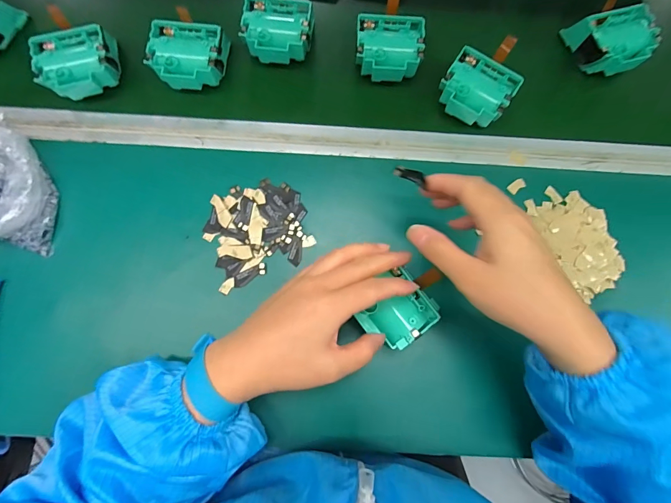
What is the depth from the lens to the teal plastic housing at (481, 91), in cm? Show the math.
Edges: (446, 71), (508, 106)
Physical size parallel to the image plane: about 7.9 cm
Size in pixels = sqrt((508 - 446)^2 + (106 - 71)^2) = 71 px
Focal length: about 350 px
Depth = focal length * physical size / size in pixels = 350 * 7.9 / 71 = 38.9 cm
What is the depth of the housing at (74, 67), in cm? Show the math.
Edges: (31, 68), (118, 50)
Physical size parallel to the image plane: about 9.9 cm
Size in pixels = sqrt((118 - 31)^2 + (68 - 50)^2) = 89 px
Depth = focal length * physical size / size in pixels = 350 * 9.9 / 89 = 38.9 cm
